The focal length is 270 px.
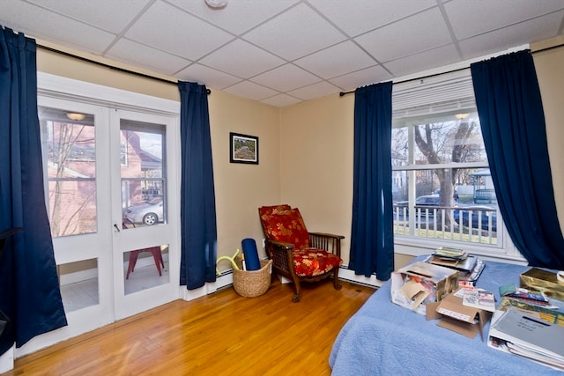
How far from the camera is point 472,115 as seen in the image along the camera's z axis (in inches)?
108

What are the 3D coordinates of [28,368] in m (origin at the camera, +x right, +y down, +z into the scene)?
(-1.78, 1.27, 1.93)

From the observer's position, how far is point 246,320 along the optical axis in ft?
8.46

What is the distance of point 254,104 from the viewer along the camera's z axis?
12.3ft

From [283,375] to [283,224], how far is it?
73.4 inches

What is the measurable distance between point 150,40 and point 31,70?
0.88m

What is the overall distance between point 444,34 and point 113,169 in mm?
3027

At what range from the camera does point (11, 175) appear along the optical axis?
191 cm

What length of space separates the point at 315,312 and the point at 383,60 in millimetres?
2480

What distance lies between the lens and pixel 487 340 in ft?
3.87

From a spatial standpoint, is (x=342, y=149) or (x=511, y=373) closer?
(x=511, y=373)

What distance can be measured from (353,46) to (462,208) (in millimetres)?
2143

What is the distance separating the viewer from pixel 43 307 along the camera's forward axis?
2.09m

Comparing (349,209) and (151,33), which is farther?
(349,209)

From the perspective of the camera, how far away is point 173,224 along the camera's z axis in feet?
9.78

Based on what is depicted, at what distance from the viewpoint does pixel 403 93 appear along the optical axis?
2.98 meters

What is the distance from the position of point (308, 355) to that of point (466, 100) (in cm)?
272

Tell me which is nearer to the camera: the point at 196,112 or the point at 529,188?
the point at 529,188

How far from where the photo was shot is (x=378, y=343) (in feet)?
4.40

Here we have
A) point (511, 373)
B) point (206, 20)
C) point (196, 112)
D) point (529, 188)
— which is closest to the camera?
point (511, 373)

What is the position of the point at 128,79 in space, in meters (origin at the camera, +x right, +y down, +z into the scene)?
(-1.44, -1.02, 2.58)

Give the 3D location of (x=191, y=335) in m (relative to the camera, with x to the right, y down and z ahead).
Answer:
(-0.76, 1.25, 2.32)

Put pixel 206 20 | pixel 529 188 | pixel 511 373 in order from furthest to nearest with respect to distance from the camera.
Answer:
pixel 529 188, pixel 206 20, pixel 511 373
